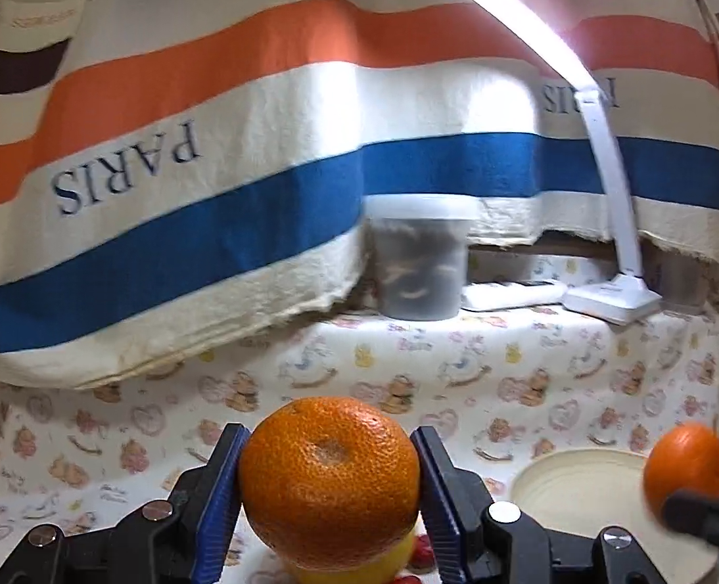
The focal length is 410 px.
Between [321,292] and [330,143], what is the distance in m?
0.116

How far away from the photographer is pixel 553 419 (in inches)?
13.77

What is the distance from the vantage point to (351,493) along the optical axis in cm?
8.4

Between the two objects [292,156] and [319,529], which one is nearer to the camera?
[319,529]

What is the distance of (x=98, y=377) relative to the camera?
0.255m

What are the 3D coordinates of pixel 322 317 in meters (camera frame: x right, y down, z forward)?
(-0.032, 0.022, 0.342)

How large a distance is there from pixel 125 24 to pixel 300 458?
1.090ft

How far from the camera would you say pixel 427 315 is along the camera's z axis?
1.134 ft

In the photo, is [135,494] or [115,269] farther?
[135,494]

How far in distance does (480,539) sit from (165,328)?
0.877ft

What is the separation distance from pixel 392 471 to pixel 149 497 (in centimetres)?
30.9

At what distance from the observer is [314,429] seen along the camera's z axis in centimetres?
9.4

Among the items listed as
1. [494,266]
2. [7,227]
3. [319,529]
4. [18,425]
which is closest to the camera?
[319,529]

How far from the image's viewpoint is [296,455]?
0.290ft

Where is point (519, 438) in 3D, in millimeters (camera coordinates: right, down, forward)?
(157, 137, 349)

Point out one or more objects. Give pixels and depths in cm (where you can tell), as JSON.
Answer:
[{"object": "lidded tub", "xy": [420, 266], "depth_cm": 33.9}, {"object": "white desk lamp", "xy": [611, 292], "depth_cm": 36.8}, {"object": "bear-print cloth", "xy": [48, 502], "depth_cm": 26.0}, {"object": "yellow apple", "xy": [355, 575]}, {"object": "plate", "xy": [572, 483], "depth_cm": 30.0}, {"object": "striped hanging towel", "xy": [197, 154], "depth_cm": 27.3}]

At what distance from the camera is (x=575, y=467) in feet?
1.033

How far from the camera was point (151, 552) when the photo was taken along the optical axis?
0.056m
